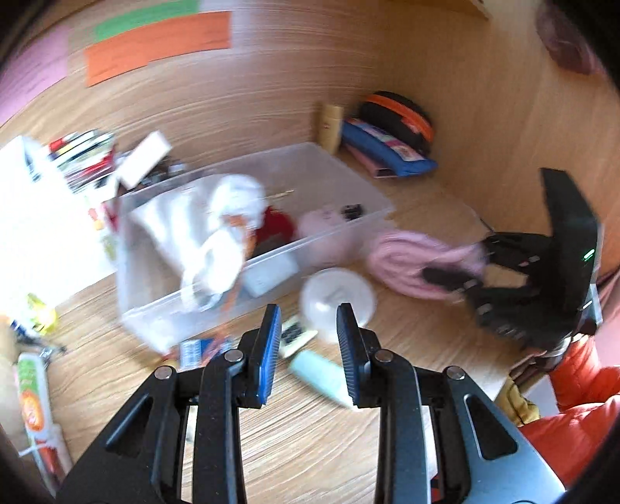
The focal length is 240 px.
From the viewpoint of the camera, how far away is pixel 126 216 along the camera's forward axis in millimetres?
194

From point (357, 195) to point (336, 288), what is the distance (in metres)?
0.113

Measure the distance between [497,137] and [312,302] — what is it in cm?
38.8

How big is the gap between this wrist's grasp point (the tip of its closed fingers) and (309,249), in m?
0.081

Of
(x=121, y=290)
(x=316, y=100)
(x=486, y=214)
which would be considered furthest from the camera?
(x=316, y=100)

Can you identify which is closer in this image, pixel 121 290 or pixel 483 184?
pixel 121 290

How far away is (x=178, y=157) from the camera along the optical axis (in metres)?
0.315

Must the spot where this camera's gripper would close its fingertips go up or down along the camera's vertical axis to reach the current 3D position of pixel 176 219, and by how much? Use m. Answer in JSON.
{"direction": "up", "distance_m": 0.057}

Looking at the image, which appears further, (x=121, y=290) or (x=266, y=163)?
(x=266, y=163)

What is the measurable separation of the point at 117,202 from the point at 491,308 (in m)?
0.386

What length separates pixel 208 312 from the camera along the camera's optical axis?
0.187m

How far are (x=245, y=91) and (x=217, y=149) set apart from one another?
0.107 metres

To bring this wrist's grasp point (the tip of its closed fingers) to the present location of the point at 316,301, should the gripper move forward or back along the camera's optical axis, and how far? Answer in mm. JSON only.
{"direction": "forward", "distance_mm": 72}

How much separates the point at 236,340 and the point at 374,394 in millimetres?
164

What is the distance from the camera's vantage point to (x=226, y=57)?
245 millimetres

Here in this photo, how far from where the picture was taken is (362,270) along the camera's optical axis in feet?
0.868

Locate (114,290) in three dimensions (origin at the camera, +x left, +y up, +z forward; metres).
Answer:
(0.237, -0.049, 0.212)

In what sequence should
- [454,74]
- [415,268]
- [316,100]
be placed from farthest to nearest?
[316,100]
[454,74]
[415,268]

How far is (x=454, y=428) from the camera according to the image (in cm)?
4.1

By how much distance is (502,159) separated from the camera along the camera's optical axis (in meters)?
0.276

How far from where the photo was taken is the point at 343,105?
42.4 centimetres

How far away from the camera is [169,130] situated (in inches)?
10.92

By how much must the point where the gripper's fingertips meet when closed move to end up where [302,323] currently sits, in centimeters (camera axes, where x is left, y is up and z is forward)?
(0.6, -2.9, 7.1)

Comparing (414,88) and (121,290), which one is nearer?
(121,290)

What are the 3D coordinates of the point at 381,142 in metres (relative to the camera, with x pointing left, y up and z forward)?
(-0.121, 0.182, 0.361)

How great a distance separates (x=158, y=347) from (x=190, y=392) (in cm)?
15.3

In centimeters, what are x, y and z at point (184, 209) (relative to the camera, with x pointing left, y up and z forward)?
(9.0, 3.0, 15.3)
